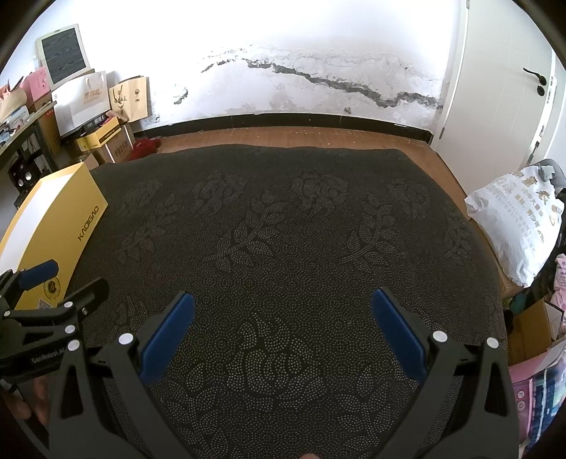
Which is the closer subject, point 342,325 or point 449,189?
point 342,325

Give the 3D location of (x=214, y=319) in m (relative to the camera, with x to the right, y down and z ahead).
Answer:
(-0.073, 0.092, 0.205)

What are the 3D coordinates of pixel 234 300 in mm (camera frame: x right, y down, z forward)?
(-53, 75, 220)

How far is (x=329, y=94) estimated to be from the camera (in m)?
1.254

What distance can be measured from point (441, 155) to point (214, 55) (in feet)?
5.790

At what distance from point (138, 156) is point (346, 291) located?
63.06 inches

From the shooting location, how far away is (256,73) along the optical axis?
1146 mm

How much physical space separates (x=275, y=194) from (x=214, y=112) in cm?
140.0

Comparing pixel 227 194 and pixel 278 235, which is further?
pixel 227 194

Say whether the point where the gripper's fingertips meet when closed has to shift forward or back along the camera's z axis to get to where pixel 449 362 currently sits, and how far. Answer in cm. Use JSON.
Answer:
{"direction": "back", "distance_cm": 8.3}

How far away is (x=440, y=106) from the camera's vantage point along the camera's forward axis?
1146 millimetres

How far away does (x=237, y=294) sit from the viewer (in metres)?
0.224

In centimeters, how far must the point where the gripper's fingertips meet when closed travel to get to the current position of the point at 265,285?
10.7

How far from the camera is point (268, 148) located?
0.413 meters

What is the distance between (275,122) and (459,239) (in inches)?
57.20

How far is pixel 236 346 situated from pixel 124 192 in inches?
14.44

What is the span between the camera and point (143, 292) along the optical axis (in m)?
0.219

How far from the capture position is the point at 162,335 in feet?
0.222

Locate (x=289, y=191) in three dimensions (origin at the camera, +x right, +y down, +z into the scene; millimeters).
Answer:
(7, -61, 327)

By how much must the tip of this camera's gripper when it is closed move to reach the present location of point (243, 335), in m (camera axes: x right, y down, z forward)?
(-0.042, 0.067, 0.066)

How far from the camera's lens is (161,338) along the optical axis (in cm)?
6.6

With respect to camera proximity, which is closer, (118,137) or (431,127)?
(118,137)

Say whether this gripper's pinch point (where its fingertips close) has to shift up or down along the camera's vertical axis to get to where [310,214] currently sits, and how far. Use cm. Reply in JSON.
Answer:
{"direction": "up", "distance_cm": 5.9}

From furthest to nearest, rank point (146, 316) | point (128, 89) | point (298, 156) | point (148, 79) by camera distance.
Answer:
1. point (148, 79)
2. point (128, 89)
3. point (298, 156)
4. point (146, 316)

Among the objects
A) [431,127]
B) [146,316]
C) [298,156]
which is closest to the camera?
[146,316]

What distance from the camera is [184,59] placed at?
0.996 m
